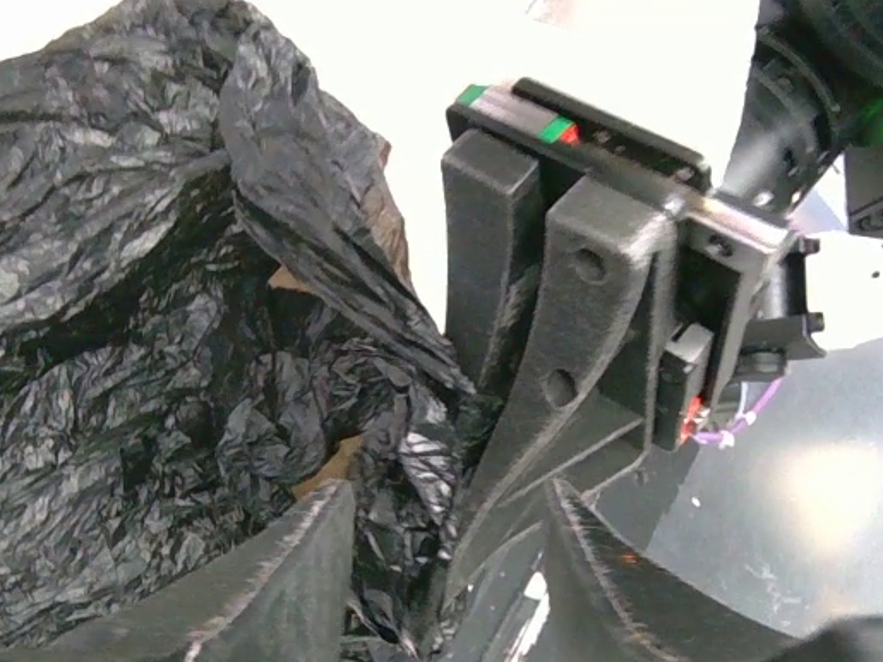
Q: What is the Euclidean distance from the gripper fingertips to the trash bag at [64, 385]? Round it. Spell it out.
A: fourteen centimetres
